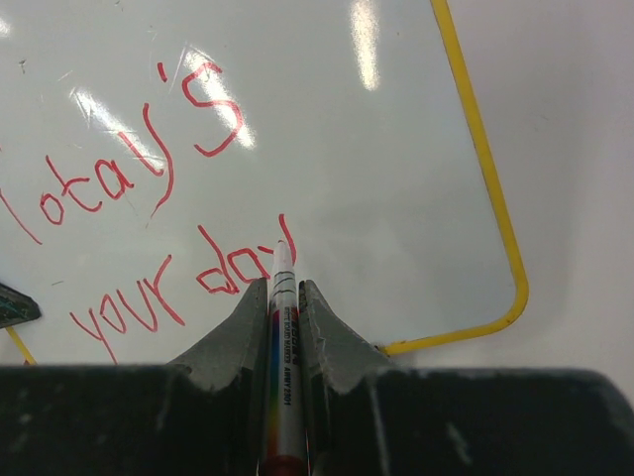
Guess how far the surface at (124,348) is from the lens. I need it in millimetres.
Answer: 294 millimetres
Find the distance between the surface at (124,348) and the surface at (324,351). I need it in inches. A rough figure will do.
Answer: 10 inches
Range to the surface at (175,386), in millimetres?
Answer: 40 millimetres
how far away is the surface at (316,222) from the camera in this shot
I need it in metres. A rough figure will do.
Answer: 0.23 metres
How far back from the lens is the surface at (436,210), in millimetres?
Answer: 218 millimetres
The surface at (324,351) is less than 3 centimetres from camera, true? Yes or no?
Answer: No
